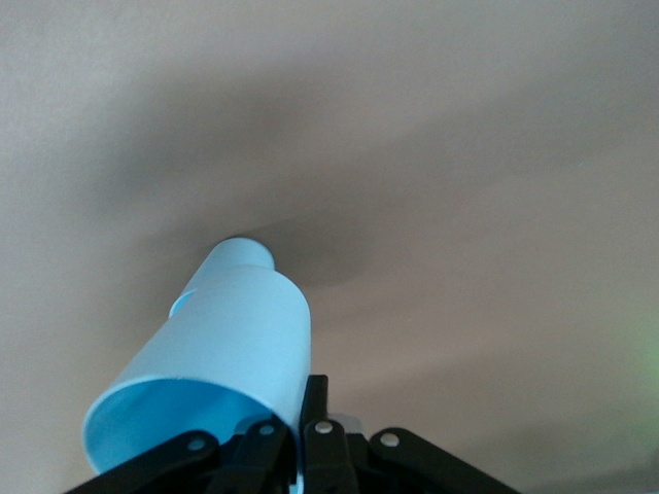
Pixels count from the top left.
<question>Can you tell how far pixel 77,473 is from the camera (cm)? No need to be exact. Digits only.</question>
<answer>53</answer>
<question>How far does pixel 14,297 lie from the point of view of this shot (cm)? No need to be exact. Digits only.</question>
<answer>37</answer>
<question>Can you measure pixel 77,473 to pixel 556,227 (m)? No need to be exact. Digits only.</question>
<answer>0.65</answer>
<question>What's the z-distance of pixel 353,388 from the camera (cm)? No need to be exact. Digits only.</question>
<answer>46</answer>
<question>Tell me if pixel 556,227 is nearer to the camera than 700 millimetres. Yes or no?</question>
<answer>Yes.</answer>
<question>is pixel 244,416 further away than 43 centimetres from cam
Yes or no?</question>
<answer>No.</answer>
